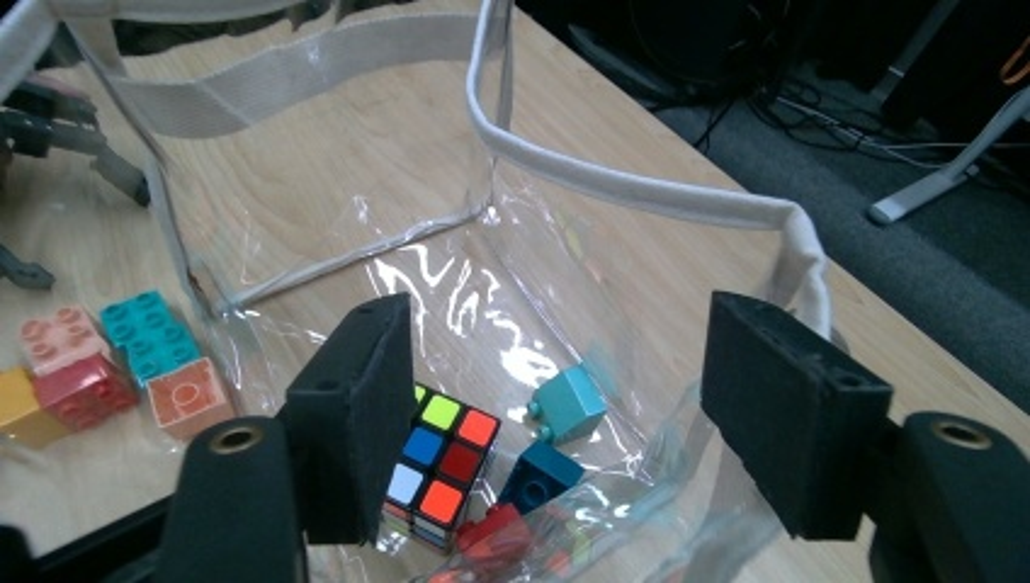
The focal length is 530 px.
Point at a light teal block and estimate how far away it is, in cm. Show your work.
Location: (574, 402)
Opposite edges: (550, 380), (583, 436)
Apparent span = √((583 − 550)² + (436 − 380)²) = 65 px
Physical span ≈ 3.7 cm
Distance = focal length × physical span ÷ apparent span = 530 × 3.7 ÷ 65 = 30.2 cm
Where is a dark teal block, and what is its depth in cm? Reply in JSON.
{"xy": [542, 477], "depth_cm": 26.9}
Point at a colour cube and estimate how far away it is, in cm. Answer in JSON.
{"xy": [438, 467], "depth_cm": 23.5}
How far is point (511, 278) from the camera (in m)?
0.376
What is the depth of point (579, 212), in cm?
42.4
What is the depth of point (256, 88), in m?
0.218
